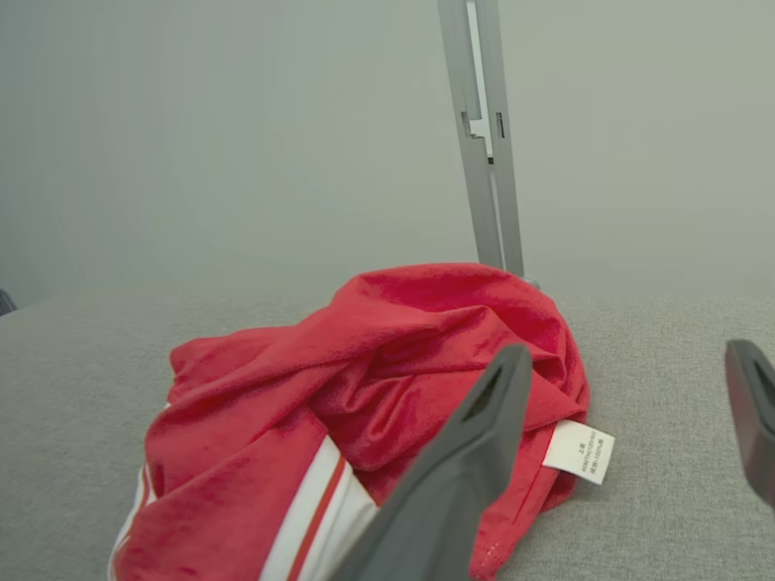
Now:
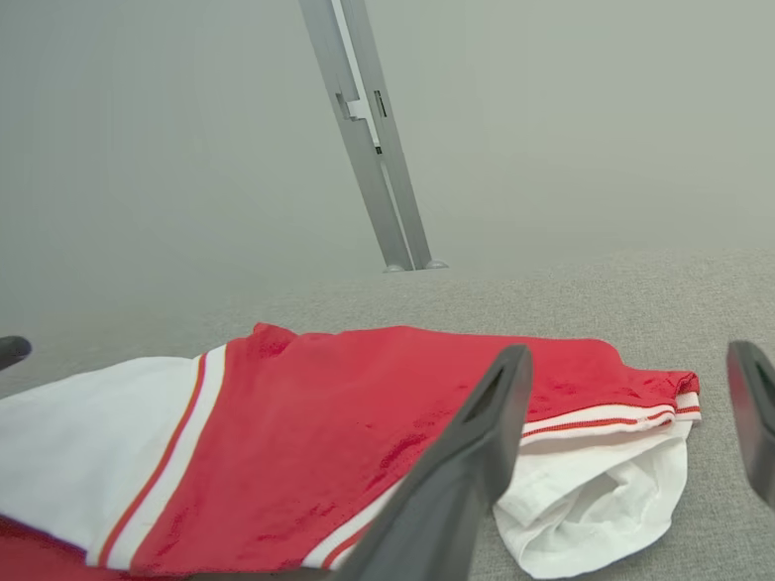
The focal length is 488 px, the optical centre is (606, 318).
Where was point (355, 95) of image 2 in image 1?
[478, 115]
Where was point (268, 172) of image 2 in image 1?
[389, 177]
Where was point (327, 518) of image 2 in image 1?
hidden
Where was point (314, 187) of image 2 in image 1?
[427, 196]
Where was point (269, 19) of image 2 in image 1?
[411, 39]
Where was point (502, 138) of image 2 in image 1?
[608, 167]
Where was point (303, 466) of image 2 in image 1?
hidden
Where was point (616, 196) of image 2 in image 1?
[712, 234]
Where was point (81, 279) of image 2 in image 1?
[212, 254]
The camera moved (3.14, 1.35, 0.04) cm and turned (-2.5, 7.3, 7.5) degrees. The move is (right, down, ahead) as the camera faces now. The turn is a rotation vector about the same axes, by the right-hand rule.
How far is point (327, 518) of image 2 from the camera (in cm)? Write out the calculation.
Match in image 1: hidden, so can't triangulate
Depth by eye ≈ 20.4 cm
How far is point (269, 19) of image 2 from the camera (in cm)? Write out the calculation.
Match in image 1: (411, 39)
Lens distortion: too large to triangulate
Depth by eye ≈ 61.5 cm
